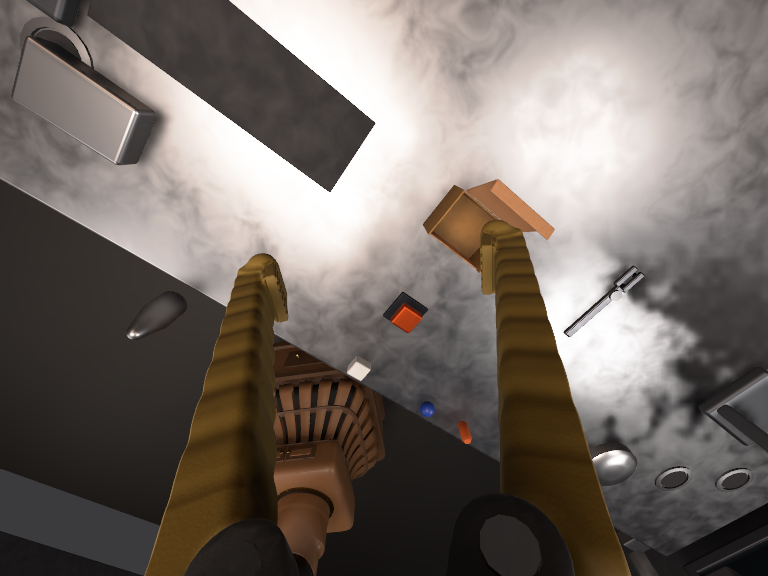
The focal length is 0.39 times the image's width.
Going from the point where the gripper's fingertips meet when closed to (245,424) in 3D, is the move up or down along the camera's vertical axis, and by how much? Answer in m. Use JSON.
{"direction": "down", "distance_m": 0.056}

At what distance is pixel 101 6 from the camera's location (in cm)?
46.1

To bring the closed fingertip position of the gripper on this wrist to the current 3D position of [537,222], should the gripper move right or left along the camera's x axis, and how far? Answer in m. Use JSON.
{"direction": "right", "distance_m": 0.215}

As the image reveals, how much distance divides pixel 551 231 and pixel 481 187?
11.6cm

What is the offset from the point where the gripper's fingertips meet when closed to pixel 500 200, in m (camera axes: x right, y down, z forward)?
(0.173, -0.109, 0.233)

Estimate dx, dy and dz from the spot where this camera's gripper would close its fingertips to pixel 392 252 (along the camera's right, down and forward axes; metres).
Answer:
(0.019, -0.051, 0.392)

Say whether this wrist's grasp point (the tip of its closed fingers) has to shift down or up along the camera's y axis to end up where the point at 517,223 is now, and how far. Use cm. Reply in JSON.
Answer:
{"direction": "up", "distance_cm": 8.3}

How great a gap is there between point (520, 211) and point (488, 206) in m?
0.080

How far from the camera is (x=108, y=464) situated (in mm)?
2028

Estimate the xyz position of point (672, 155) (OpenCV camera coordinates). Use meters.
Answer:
(0.505, -0.232, 0.560)

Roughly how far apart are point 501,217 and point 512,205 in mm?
86

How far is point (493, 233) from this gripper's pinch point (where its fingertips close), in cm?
8.0

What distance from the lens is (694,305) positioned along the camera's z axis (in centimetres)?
68.4

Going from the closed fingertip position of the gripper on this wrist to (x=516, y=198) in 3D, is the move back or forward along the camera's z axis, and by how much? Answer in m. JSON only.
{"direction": "forward", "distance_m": 0.197}

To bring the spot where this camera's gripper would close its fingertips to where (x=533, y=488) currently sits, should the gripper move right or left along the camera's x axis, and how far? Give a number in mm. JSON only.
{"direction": "right", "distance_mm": 31}

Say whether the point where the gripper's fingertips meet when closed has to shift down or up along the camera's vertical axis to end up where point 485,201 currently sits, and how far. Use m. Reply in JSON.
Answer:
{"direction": "up", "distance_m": 0.117}

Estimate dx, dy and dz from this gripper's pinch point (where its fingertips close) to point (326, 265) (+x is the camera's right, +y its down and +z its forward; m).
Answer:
(-0.111, -0.027, 0.401)

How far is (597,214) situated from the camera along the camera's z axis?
1.971 feet

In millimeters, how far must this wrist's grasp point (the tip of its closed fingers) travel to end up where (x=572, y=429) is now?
175

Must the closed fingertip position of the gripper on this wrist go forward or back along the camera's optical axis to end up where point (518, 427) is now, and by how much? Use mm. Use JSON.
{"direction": "back", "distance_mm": 159}
